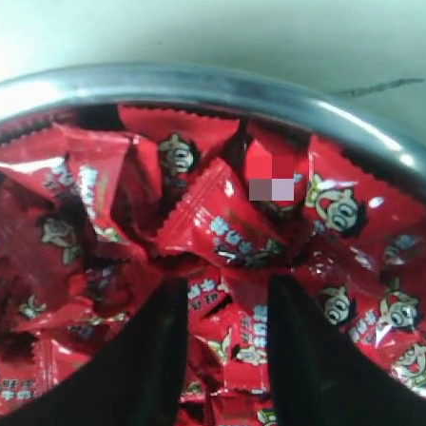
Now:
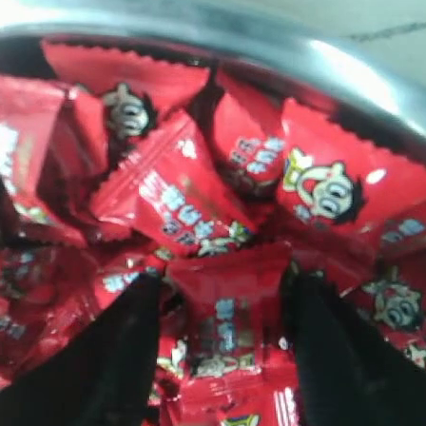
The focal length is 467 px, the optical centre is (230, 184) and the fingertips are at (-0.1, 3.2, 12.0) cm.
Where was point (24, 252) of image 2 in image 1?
[104, 268]
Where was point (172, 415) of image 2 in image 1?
[215, 407]
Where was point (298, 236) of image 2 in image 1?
[317, 248]
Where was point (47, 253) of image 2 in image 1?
[121, 267]
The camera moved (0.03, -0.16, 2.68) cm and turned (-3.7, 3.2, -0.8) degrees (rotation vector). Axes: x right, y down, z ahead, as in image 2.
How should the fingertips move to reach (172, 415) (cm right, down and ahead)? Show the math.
Match in image 1: (215, 407)
Lens distortion: small
Without the rotation = (215, 407) rotated by (3.7, -3.2, 0.8) degrees = (187, 371)
Parallax in y = 371 - 415 = -44 px
Pixels from centre = 371 - 184 = 187 px
Depth = (focal length · move down - pixels from centre · move ahead) / parallax = (467 · (-0.16) - 187 · 2.68) / (-44) = (-74.72 - 501.16) / (-44) = -575.88 / (-44) = 13.1 cm
Right of the camera = (x - centre x) · depth / focal length = (172 - 230) · 13.1 / 467 = -1.6 cm
Down from the camera = (y - centre y) · depth / focal length = (415 - 184) · 13.1 / 467 = 6.5 cm
From the fingertips = (right, down, depth) - fingertips = (-1.6, 6.5, 13.1) - (-0.1, 3.2, 12.0) = (-1.5, 3.3, 1.1) cm
If I closed now, would that point be between the fingertips? no
